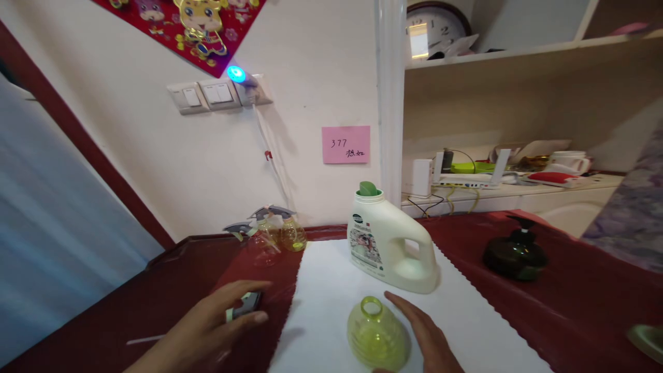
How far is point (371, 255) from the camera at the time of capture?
0.348 m

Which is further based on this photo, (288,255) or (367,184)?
(288,255)

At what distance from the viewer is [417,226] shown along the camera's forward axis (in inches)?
11.72

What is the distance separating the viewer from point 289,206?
58.2 cm

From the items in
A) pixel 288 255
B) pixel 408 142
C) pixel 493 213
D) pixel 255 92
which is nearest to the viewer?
pixel 255 92

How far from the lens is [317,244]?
0.508 meters

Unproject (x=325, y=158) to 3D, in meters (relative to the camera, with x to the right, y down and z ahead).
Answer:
(-0.003, -0.114, 0.501)

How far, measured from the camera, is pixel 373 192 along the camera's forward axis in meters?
0.328

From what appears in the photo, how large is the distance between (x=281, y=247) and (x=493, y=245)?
55.0 cm

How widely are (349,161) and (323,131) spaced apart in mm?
135

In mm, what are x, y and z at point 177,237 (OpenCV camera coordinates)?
(-614, 277, 673)

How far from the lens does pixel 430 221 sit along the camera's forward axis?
56.5cm

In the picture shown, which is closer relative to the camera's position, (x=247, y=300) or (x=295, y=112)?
(x=247, y=300)

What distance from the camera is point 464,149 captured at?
822 mm

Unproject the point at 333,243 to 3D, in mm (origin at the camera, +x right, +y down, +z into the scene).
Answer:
(24, 234, 505)

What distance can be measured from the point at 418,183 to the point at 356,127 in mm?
339

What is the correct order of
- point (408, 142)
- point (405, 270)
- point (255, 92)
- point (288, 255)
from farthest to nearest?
point (408, 142)
point (288, 255)
point (255, 92)
point (405, 270)

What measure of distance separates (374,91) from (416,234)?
0.461m

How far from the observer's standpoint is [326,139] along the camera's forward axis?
475mm

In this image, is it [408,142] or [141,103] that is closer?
[141,103]

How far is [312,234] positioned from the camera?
578 mm

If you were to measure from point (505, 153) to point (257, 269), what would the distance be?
2.982 ft

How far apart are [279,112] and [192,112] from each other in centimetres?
23.8
